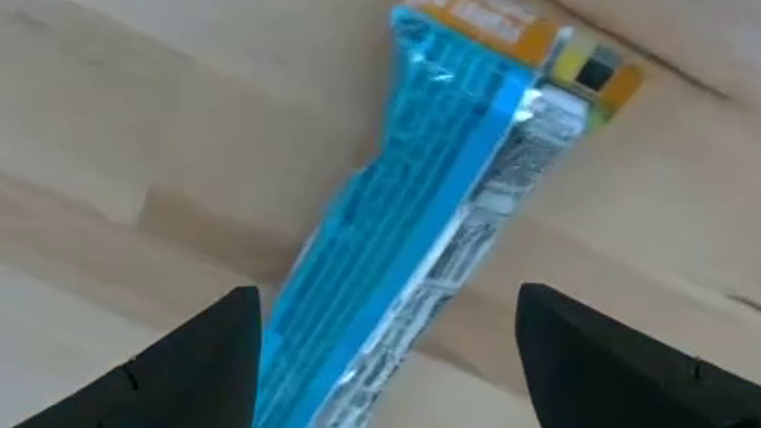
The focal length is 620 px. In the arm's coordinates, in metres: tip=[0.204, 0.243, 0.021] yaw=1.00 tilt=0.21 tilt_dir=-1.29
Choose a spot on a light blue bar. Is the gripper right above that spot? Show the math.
Light blue bar: at (393, 227)
Going straight down, the gripper lands at: (413, 242)
Offset right in the picture ≈ -0.004 m
Offset up in the picture ≈ 0.003 m
Picture right, in the arm's axes = (cos(yaw), sin(yaw)) = (cos(1.00), sin(1.00)) = (0.540, 0.841)
Picture up, in the arm's axes = (-sin(yaw), cos(yaw)) = (-0.841, 0.540)
Move = offset right * picture right + offset up * picture up = -0.004 * (0.540, 0.841) + 0.003 * (-0.841, 0.540) = (-0.005, -0.002) m
New position = tip + move = (0.204, 0.243) + (-0.005, -0.002) = (0.199, 0.241) m
Distance to move = sqrt((-0.005)^2 + (-0.002)^2) = 0.005 m
Lined up (within 0.02 m)? 0.005 < 0.02, so yes
